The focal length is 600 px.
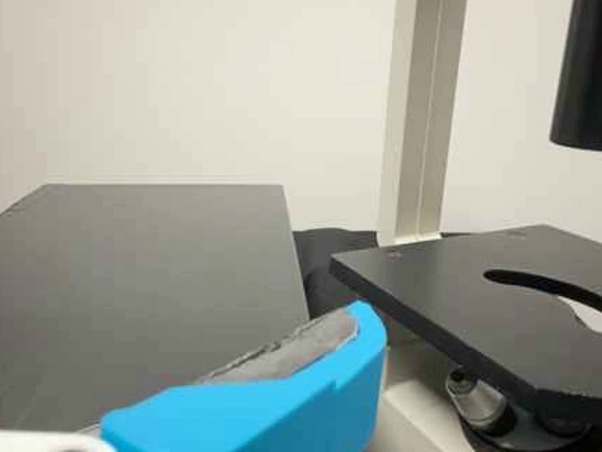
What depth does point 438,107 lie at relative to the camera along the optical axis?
0.403 meters

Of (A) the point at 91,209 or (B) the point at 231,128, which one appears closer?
(A) the point at 91,209

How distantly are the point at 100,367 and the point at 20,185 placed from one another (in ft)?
2.526

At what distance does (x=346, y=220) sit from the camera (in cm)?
97.3

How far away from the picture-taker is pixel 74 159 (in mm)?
941

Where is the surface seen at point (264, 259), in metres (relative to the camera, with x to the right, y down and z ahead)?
(-0.025, 0.023, 0.423)

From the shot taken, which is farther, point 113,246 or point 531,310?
point 113,246

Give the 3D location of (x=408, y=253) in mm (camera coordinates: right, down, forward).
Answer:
(64, 17, 365)

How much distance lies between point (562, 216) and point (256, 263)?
685 mm

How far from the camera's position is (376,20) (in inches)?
34.83

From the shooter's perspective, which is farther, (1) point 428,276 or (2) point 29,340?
(1) point 428,276

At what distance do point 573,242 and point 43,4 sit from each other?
794mm

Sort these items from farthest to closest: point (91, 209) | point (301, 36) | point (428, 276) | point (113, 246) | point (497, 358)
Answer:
point (301, 36) > point (91, 209) > point (113, 246) > point (428, 276) > point (497, 358)

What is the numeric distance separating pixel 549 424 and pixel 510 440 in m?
0.020

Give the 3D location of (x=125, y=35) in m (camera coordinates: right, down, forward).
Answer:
(-0.254, -0.276, 0.888)

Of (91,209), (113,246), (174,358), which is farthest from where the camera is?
(91,209)

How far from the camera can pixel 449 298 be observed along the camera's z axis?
304 mm

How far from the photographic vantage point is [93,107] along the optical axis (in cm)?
91.8

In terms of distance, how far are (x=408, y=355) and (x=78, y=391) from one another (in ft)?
0.678

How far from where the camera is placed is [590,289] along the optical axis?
0.324m

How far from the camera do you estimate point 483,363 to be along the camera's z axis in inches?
9.86

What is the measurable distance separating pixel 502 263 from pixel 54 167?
0.781 metres

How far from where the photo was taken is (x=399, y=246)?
0.378 m
